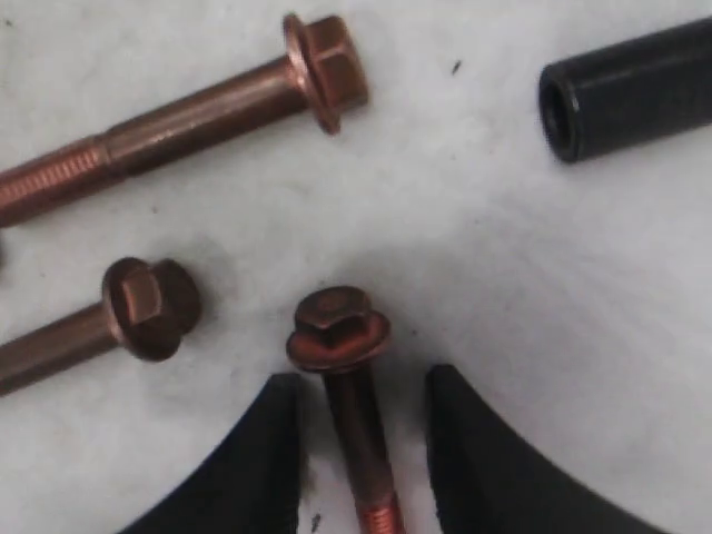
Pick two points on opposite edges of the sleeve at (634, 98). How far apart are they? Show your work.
True span ≈ 1.7 cm
Opposite edges: (618, 43), (647, 141)
Span in the image = √((647 - 618)² + (141 - 43)²) = 102 px
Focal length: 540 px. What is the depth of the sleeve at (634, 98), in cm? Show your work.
Distance = focal length × true span / span in the image = 540 × 1.7 / 102 = 9.0 cm
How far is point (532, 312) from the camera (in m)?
0.105
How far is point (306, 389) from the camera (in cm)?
11.2
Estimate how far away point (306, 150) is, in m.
0.099
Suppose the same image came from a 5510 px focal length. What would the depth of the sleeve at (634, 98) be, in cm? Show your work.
Distance = focal length × true span / span in the image = 5510 × 1.7 / 102 = 91.8 cm
